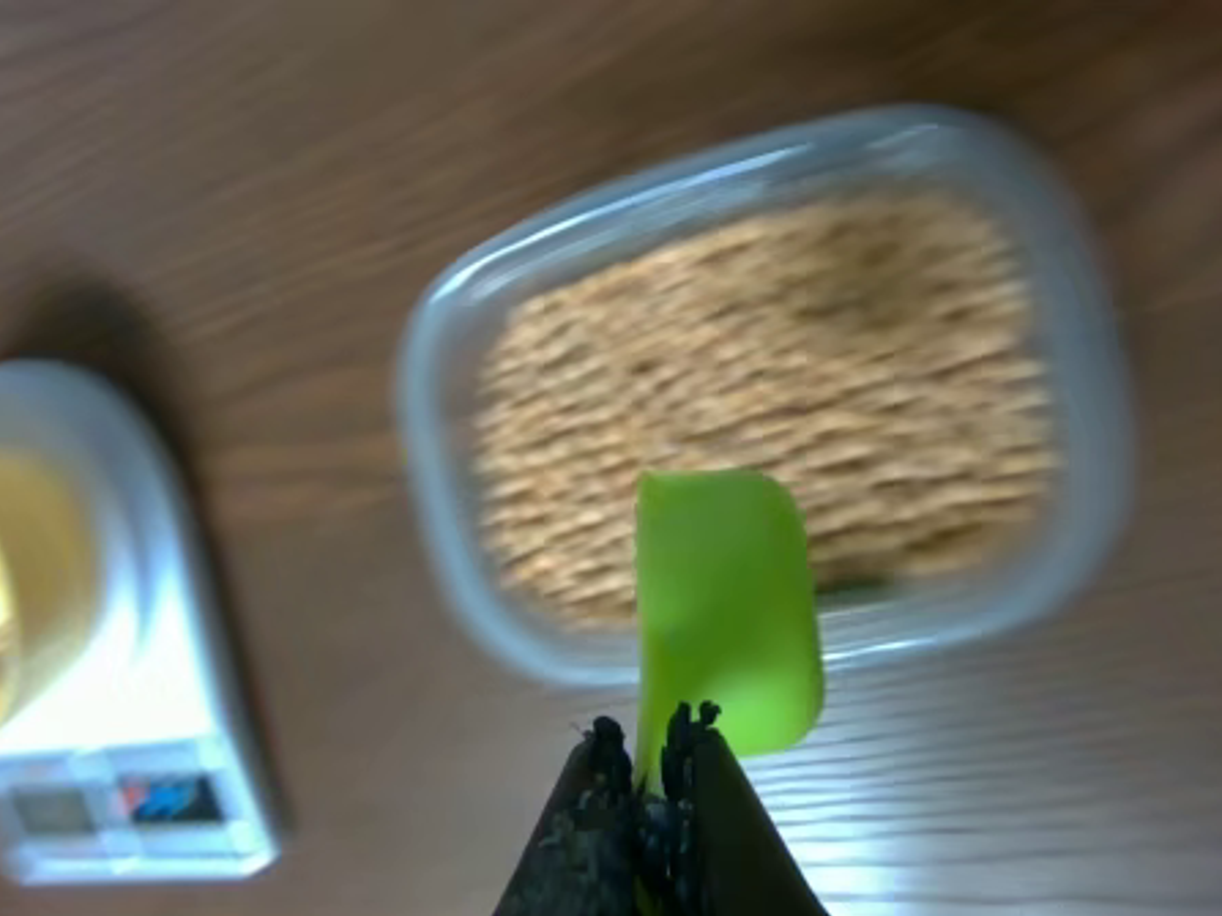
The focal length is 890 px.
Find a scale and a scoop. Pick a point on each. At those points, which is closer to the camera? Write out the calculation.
Scale: at (113, 780), depth ≈ 37.1 cm
Scoop: at (725, 578), depth ≈ 11.4 cm
Comparison: 11.4 < 37.1
Closer: scoop
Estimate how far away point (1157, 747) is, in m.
0.25
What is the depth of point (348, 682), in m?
0.34
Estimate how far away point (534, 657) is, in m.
0.23
